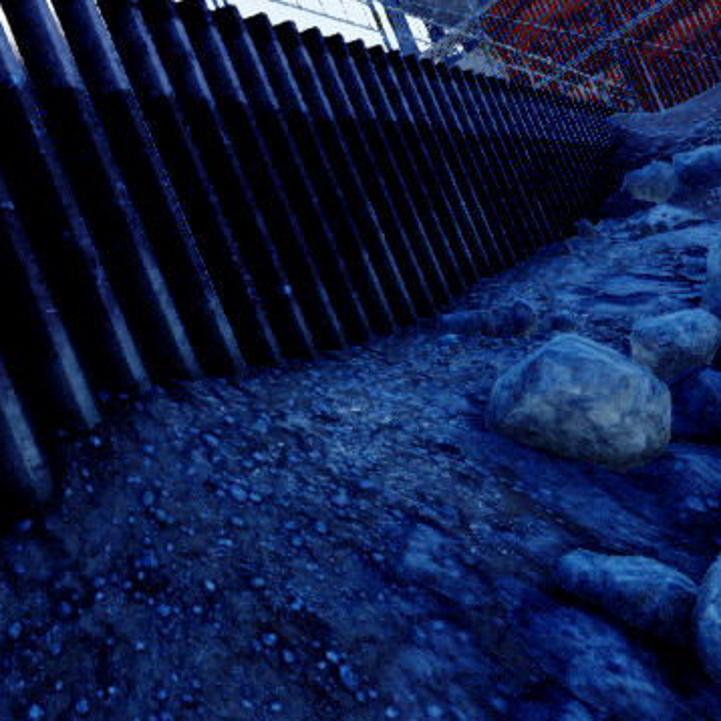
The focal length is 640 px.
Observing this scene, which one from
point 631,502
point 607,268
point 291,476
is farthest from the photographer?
point 607,268

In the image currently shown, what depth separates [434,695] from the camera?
10.1 ft

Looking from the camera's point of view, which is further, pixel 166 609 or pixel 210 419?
pixel 210 419

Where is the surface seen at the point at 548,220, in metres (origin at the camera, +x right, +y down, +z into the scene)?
(3.44, -2.57, 12.72)

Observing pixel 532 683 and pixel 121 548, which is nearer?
pixel 532 683

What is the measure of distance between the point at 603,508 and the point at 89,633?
10.9 feet

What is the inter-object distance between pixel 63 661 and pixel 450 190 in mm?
8447

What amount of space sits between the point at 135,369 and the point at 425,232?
5.38 m

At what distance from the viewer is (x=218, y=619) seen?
328 centimetres

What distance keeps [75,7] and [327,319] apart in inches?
141

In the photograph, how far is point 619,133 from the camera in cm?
1790

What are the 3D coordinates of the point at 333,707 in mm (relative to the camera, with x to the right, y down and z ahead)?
(-137, 1642, 2955)

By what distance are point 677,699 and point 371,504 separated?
6.11 ft

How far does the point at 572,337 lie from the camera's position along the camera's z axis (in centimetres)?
522

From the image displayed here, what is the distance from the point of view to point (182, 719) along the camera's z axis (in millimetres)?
2827

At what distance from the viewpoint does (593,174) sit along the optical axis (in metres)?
16.0

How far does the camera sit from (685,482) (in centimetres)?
457

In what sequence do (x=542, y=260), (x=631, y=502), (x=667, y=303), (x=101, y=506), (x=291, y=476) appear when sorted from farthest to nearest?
(x=542, y=260) > (x=667, y=303) > (x=631, y=502) > (x=291, y=476) > (x=101, y=506)

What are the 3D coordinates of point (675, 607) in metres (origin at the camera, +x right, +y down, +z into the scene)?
(1.62, 1.30, 3.50)

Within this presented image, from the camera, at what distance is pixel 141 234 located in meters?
5.14

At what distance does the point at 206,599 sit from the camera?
133 inches

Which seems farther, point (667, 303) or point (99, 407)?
point (667, 303)

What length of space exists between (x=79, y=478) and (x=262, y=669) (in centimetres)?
176
